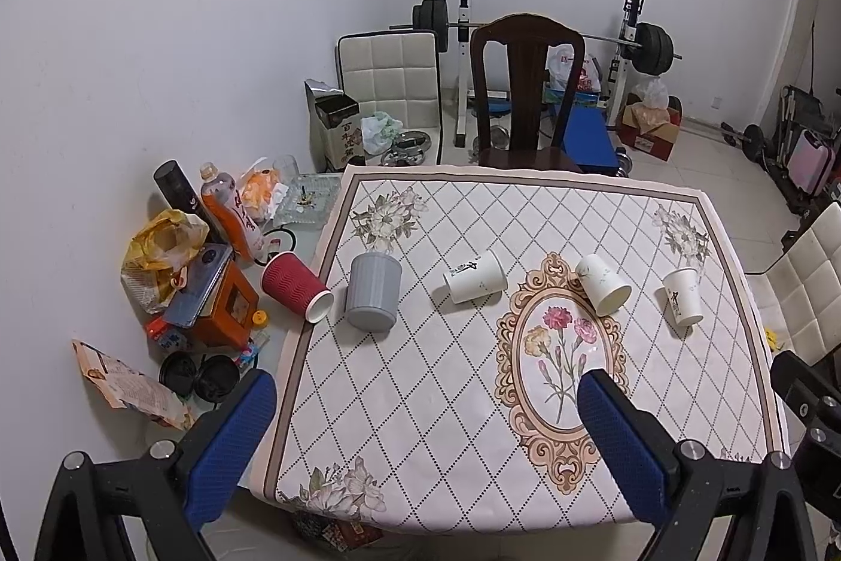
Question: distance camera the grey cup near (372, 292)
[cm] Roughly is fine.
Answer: 54 centimeters

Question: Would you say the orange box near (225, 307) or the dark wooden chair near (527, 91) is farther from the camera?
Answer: The dark wooden chair

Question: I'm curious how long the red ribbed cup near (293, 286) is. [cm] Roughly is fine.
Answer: 13 centimeters

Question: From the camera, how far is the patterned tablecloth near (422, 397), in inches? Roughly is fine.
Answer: 20 inches

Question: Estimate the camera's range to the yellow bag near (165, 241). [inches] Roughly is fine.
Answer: 20 inches

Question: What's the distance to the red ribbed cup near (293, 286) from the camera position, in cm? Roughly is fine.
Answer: 56 centimeters

